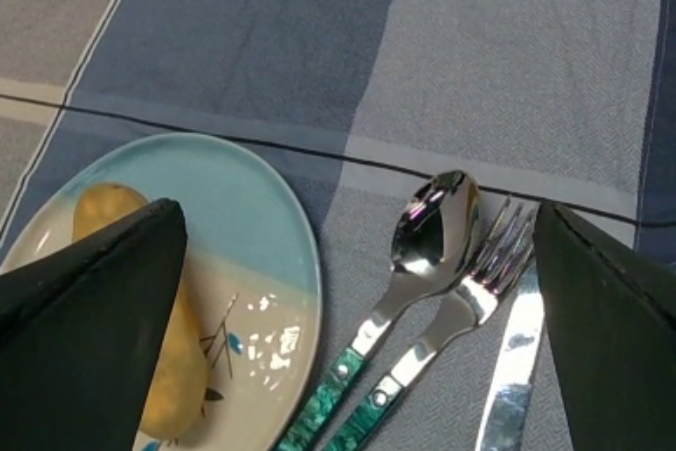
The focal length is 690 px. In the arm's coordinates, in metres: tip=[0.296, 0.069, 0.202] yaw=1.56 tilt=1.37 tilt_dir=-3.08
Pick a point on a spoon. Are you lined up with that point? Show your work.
Spoon: pixel (439, 236)
Going straight down, the gripper lands at: (503, 358)
Error right in the picture ≈ -0.024 m
Error up in the picture ≈ 0.054 m
Picture right, in the arm's axes = (cos(yaw), sin(yaw)) = (cos(1.56), sin(1.56)) = (0.011, 1.000)
Picture up, in the arm's axes = (-sin(yaw), cos(yaw)) = (-1.000, 0.011)
Move = error right × picture right + error up × picture up = -0.024 × (0.011, 1.000) + 0.054 × (-1.000, 0.011) = (-0.054, -0.023) m
New position = tip + move = (0.296, 0.069) + (-0.054, -0.023) = (0.242, 0.046) m
Distance to move = √((-0.054)² + (-0.023)²) = 0.059 m
Lined up (within 0.02 m)? 0.059 ≥ 0.02, so no
